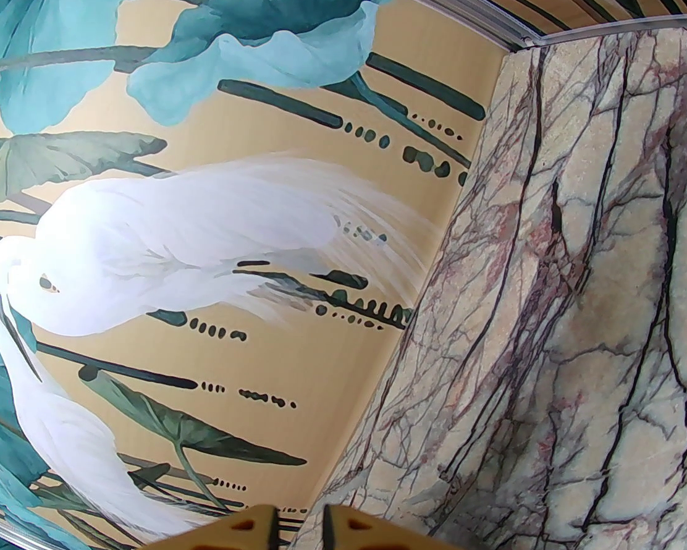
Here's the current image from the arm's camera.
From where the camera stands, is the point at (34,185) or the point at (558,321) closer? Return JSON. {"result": "point at (558,321)"}
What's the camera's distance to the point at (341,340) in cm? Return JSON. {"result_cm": 53.4}
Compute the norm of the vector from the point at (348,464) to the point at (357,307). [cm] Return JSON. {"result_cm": 21.9}
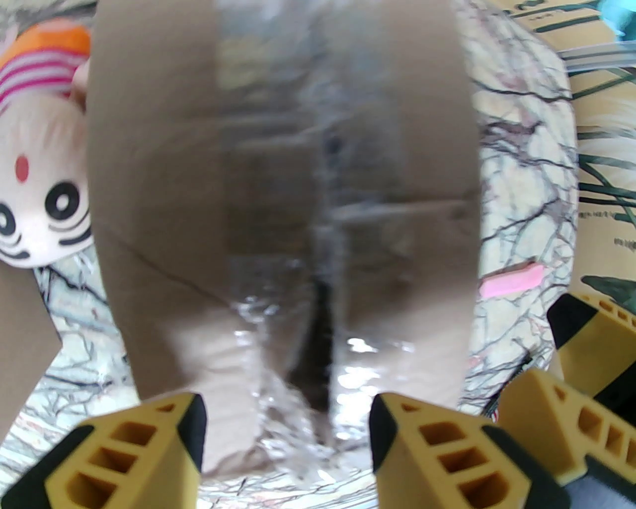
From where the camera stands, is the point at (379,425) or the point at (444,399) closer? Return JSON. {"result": "point at (379,425)"}
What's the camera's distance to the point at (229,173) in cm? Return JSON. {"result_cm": 9.0}
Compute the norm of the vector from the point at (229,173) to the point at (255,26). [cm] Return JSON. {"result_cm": 4.7}
